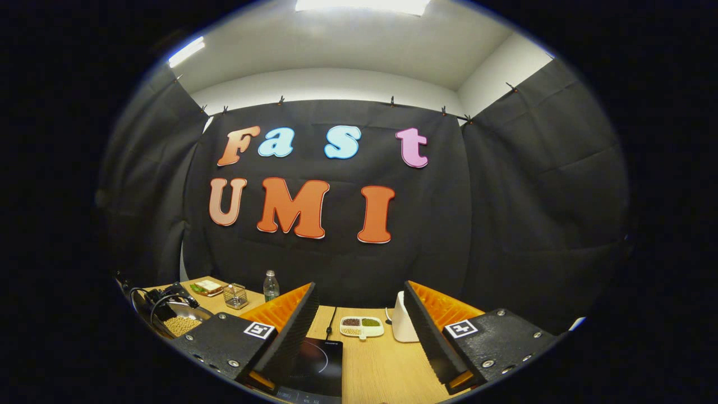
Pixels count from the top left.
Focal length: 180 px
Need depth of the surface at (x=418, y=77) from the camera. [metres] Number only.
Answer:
1.473
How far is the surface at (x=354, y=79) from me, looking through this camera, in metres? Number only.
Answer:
1.461
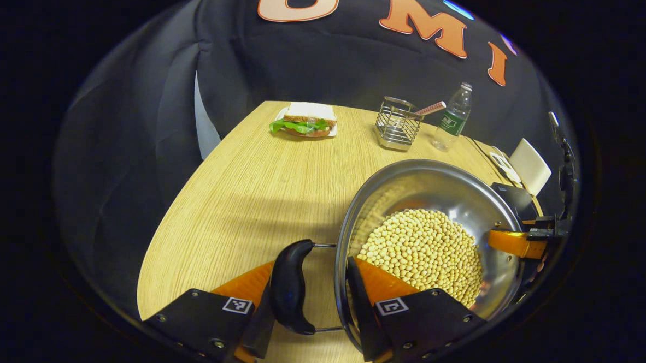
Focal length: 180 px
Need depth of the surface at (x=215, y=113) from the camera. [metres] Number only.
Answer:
0.567
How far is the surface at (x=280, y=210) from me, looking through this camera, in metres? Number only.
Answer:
0.209
